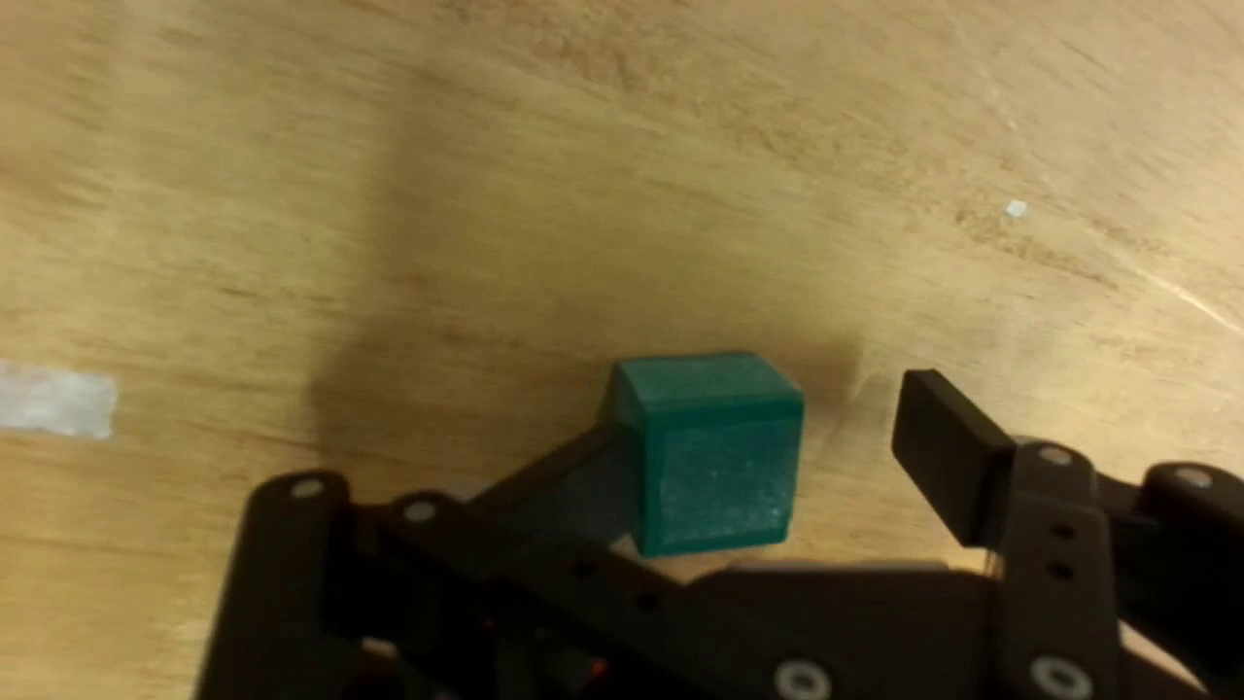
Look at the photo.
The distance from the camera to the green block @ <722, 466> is 0.138 meters.
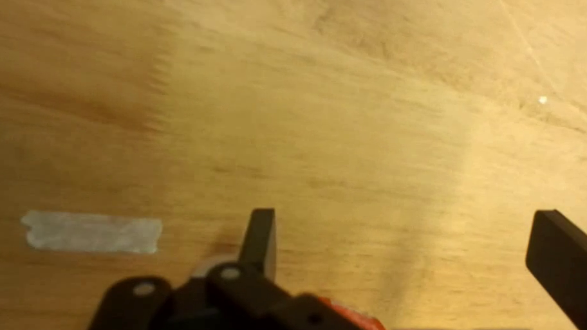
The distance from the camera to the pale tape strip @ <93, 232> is 0.157 meters.
